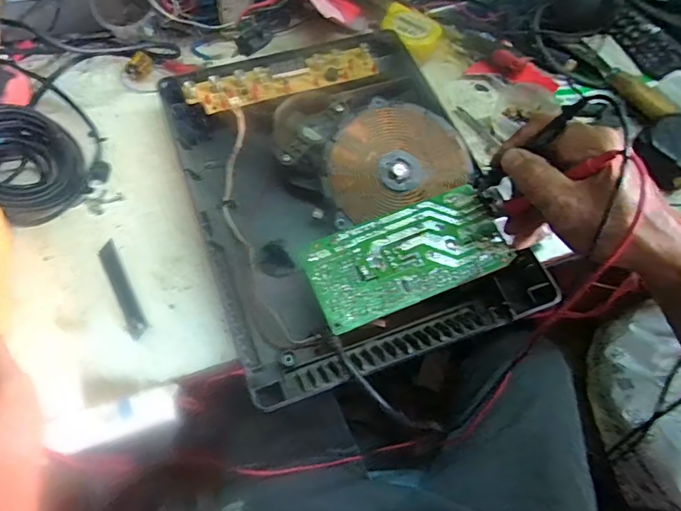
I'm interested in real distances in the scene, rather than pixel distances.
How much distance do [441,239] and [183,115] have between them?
0.899 feet

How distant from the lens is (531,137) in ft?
1.192

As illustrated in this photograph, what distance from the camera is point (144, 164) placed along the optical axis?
471 millimetres

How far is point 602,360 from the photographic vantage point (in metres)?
0.659

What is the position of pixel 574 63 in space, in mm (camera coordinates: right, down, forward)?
(266, -221, 565)

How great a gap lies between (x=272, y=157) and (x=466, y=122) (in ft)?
0.740

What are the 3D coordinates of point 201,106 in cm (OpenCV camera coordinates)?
(-13.9, -14.8, 46.1)

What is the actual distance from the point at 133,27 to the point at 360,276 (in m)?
0.398

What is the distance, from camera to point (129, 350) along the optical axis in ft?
1.304

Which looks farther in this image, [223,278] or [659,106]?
[659,106]

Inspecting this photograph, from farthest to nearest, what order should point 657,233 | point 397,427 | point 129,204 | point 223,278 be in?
point 397,427, point 129,204, point 223,278, point 657,233

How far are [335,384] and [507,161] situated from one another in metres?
0.213

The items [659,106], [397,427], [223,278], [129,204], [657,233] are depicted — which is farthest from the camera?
[397,427]

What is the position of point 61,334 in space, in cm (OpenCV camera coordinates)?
(-23.7, 6.7, 39.3)

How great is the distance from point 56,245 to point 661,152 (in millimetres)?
602

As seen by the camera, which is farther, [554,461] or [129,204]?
[554,461]

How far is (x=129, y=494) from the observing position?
756 mm

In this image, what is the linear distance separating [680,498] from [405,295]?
464 mm

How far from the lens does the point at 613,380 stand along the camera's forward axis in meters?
0.646

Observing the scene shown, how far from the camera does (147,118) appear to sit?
497 millimetres

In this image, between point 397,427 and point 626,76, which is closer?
point 626,76

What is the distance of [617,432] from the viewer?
660mm

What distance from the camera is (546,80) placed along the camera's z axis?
1.804 ft
